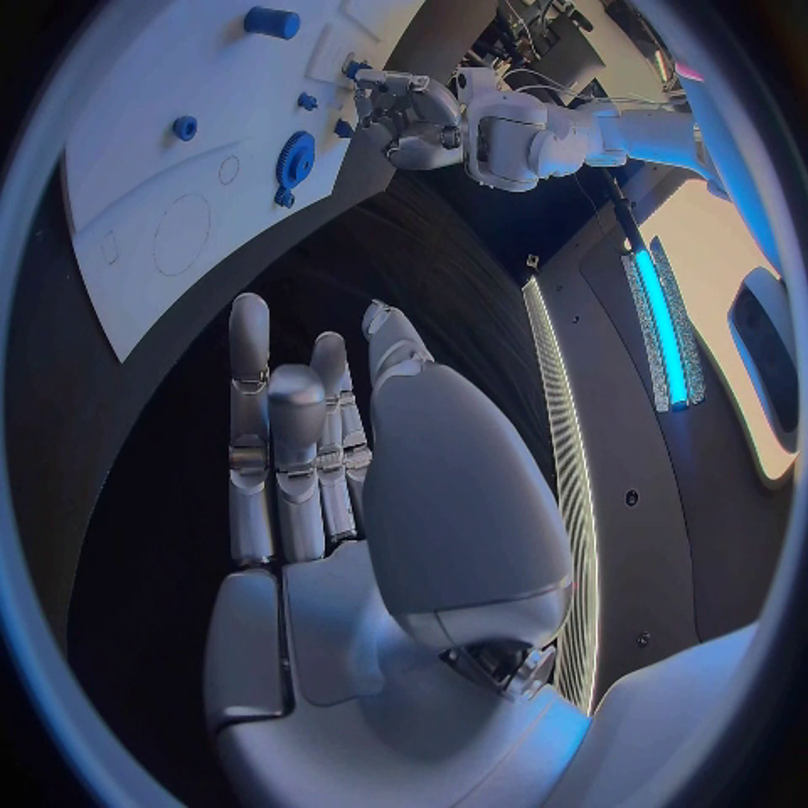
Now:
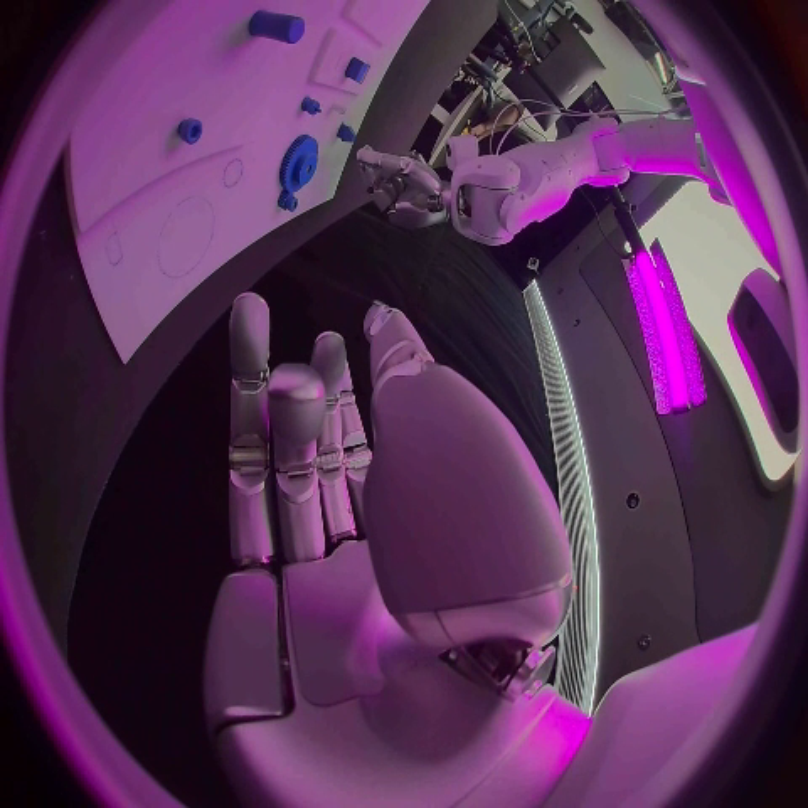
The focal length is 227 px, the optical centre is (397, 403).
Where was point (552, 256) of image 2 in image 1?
[552, 253]
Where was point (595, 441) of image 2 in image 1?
[594, 440]
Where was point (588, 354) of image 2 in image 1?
[587, 352]
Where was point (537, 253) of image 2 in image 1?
[537, 250]
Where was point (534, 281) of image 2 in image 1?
[533, 279]
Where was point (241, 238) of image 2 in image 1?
[238, 235]
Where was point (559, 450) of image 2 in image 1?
[558, 449]
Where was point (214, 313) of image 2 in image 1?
[211, 311]
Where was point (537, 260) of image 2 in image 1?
[536, 257]
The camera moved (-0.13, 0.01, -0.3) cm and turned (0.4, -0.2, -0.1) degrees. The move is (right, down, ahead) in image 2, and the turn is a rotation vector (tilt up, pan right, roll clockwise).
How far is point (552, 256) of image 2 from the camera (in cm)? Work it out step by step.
In image 1: (552, 253)
Lens distortion: too large to triangulate
Depth by eye ≈ 229.4 cm
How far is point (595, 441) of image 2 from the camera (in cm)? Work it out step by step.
In image 1: (594, 440)
Lens distortion: too large to triangulate
Depth by eye ≈ 120.7 cm
